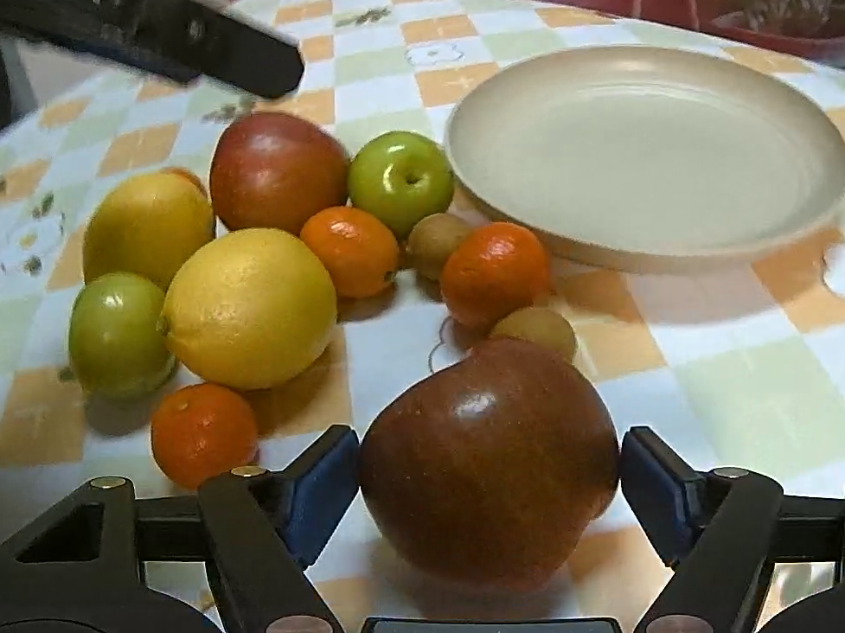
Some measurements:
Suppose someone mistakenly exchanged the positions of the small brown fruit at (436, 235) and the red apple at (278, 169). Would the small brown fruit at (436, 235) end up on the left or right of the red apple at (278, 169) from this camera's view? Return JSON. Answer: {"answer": "left"}
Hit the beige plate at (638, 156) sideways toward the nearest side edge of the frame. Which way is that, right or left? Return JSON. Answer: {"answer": "right"}
